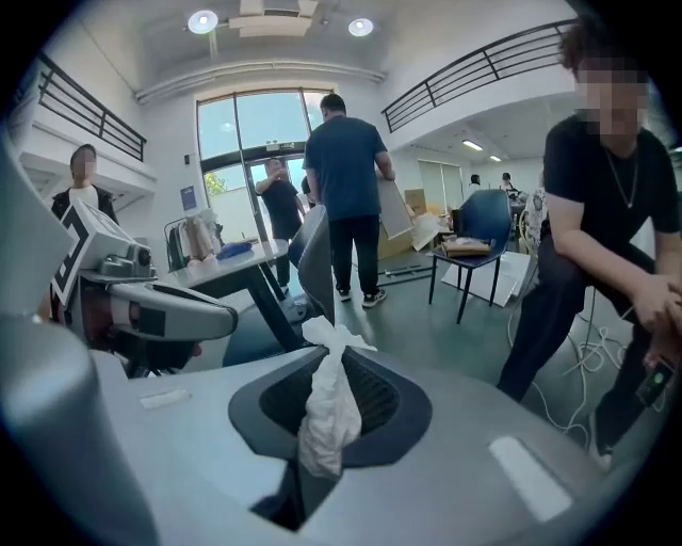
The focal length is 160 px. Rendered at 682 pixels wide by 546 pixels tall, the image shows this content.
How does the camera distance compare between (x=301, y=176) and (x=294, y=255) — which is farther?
(x=301, y=176)

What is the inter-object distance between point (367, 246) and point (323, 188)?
52.7 centimetres

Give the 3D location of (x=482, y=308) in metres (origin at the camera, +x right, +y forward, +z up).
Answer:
(1.005, 0.892, -0.285)

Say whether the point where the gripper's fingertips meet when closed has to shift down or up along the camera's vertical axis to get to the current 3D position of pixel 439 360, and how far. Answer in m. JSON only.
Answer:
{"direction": "down", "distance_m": 0.421}

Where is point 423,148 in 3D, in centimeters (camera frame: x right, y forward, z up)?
(262.6, 397.7, 369.8)

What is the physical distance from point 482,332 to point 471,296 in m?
0.397

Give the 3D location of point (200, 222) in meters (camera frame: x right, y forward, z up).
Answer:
(-2.335, 2.183, 0.775)

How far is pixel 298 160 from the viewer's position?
3.201 meters

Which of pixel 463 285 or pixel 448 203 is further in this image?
pixel 448 203

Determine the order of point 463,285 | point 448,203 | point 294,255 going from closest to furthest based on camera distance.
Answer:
point 294,255 → point 463,285 → point 448,203

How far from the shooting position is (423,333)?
34.84 inches

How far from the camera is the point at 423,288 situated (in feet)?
4.430

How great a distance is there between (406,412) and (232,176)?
4072 mm

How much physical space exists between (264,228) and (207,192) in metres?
1.479

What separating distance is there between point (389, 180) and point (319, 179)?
59.5 centimetres

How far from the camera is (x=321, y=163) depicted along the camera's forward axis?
101.2 centimetres

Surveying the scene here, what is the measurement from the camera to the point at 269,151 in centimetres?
288.0

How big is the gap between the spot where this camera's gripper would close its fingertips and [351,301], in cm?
134.1

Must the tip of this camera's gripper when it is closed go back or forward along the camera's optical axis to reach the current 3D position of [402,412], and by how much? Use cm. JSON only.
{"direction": "back", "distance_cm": 4.5}

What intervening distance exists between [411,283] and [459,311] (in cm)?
66.6

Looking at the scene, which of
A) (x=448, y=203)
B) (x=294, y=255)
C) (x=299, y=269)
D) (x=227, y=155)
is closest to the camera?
(x=299, y=269)

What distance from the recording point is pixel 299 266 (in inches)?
15.18

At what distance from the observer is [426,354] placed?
0.738 m

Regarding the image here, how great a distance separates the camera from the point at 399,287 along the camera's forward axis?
1.477 meters

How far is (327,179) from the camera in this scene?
3.364ft

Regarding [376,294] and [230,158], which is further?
[230,158]

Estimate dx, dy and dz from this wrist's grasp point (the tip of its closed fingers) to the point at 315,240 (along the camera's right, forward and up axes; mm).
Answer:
(-52, 304, 125)
